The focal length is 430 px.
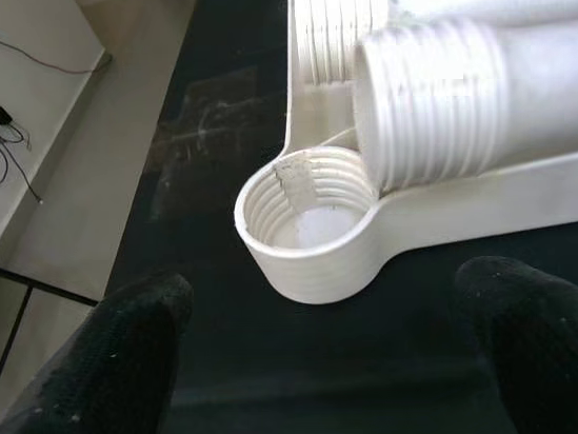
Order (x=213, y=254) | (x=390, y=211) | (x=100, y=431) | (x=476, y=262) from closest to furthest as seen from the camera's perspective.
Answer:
1. (x=100, y=431)
2. (x=476, y=262)
3. (x=390, y=211)
4. (x=213, y=254)

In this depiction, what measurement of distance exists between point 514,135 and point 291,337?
0.316ft

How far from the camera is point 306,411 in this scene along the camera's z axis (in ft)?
0.444

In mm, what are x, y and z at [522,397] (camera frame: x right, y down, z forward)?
(42, 32, 74)

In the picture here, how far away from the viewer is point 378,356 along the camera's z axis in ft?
0.457

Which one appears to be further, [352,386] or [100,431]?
[352,386]

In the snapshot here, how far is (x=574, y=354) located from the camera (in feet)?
0.209

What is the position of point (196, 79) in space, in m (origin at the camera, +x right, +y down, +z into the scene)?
(-0.064, -0.095, 0.301)

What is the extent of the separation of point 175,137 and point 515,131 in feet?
0.657

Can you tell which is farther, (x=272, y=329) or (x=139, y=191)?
(x=139, y=191)

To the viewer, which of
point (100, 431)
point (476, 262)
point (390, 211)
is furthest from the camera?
point (390, 211)

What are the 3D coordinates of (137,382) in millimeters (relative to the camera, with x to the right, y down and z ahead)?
(-25, 27, 70)

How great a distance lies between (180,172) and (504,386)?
0.641ft

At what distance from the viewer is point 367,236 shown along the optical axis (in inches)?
5.20

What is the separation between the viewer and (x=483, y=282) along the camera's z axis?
87 mm

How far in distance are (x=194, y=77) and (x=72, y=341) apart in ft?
0.867

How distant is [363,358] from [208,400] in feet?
0.178

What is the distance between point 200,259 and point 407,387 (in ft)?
0.336

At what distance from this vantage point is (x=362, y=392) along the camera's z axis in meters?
0.134

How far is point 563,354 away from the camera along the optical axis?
0.065 meters

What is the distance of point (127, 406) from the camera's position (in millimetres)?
66

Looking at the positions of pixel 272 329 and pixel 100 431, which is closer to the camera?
pixel 100 431

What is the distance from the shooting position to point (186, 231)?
204 millimetres
